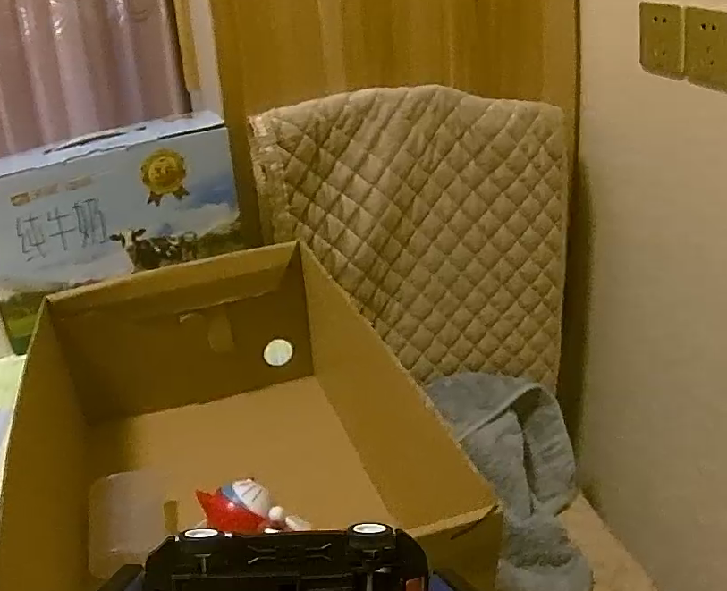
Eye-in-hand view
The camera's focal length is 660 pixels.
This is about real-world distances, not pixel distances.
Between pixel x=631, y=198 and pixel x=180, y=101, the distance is 108 cm.
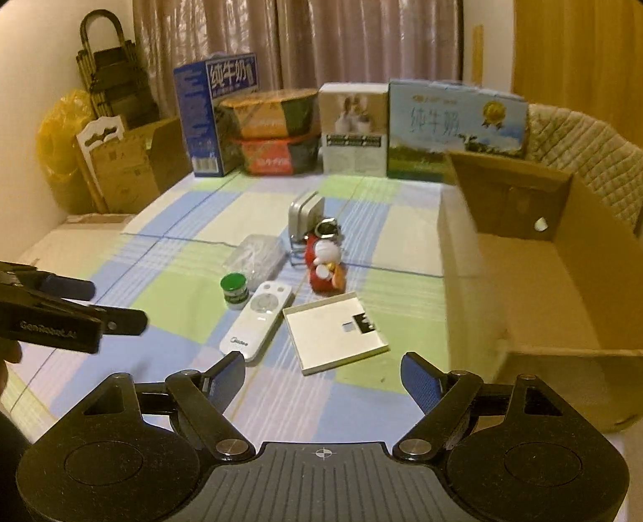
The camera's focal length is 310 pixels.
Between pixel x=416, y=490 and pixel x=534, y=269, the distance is 44 cm.
